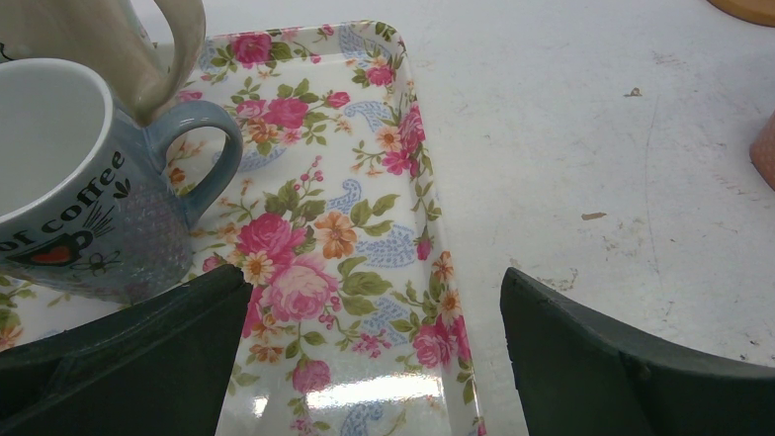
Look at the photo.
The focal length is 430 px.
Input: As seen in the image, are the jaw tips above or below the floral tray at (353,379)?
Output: above
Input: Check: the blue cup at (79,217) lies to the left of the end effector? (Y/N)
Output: Y
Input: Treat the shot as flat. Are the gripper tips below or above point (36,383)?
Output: above
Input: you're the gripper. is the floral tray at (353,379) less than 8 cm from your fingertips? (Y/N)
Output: Y
